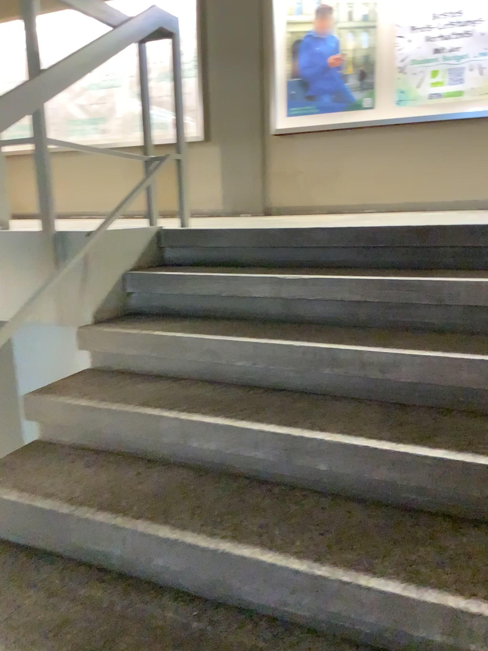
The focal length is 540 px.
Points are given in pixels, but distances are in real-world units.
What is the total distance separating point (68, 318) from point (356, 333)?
3.31 feet

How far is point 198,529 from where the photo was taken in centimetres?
126

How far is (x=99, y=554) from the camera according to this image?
1.36 meters

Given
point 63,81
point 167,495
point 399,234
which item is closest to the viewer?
point 167,495

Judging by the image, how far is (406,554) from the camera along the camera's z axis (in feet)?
3.76

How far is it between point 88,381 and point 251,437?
693 millimetres

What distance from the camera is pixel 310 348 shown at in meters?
1.60

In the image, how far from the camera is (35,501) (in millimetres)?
1391

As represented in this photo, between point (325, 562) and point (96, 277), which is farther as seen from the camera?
point (96, 277)

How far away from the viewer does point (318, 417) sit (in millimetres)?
1480

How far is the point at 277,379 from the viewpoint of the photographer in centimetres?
168

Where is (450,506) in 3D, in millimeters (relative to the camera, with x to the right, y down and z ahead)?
(497, 451, 1298)

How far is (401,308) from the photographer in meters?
1.76

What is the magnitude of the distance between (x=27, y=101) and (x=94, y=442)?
107 centimetres

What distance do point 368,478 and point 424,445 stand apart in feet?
0.52

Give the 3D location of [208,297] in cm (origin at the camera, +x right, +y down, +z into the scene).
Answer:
(-13, -8, 204)

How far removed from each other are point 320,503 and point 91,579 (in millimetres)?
599

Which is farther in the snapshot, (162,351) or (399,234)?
(399,234)

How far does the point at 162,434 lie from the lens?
155 centimetres

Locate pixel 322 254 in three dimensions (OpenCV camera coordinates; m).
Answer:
(0.32, -0.26, 2.16)

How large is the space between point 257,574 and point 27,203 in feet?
6.50

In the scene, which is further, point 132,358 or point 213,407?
point 132,358

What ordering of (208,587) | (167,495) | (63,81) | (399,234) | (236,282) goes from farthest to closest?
(399,234)
(236,282)
(63,81)
(167,495)
(208,587)
